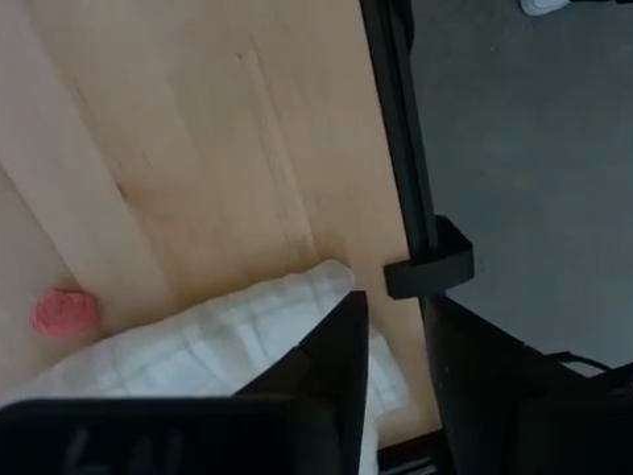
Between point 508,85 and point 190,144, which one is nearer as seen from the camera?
point 190,144

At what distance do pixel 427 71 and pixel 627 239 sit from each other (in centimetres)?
91.2

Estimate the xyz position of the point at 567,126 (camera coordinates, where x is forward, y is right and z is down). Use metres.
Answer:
(1.142, 0.709, -0.316)

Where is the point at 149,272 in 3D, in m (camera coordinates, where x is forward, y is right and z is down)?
(0.268, -0.100, 0.021)

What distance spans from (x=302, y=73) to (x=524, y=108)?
1.08m

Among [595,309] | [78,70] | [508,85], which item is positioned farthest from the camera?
[595,309]

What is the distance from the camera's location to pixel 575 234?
129.3cm

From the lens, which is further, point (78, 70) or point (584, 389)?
point (78, 70)

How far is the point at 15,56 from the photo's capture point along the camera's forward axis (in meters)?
0.21

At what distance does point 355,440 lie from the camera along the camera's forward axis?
0.08m

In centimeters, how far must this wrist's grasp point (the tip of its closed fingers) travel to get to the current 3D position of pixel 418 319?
21.1

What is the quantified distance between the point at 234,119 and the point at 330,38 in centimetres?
6.7

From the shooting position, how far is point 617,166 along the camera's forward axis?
1.21 metres

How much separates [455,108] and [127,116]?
1.01 m

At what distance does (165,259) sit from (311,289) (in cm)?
9.1

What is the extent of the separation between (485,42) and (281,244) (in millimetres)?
1007

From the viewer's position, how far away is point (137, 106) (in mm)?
229

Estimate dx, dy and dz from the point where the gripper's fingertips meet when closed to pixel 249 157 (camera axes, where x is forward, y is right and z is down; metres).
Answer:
(0.139, -0.057, -0.065)

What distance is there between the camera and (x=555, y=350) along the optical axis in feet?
4.90

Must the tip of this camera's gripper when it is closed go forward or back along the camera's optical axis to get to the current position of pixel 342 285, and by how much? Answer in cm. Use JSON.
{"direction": "forward", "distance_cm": 14.3}

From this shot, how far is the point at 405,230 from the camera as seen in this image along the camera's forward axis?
279 mm

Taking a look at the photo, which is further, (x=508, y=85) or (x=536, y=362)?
(x=508, y=85)

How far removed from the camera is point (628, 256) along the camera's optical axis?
135.7cm

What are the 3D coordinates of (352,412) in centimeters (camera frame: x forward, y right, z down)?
(7.1, 0.6, 2.9)

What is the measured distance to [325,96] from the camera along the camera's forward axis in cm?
23.7

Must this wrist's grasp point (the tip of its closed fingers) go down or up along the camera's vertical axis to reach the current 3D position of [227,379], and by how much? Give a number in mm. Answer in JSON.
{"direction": "down", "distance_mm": 65}

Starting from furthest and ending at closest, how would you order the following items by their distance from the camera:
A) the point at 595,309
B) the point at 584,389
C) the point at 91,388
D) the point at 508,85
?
the point at 595,309
the point at 508,85
the point at 91,388
the point at 584,389
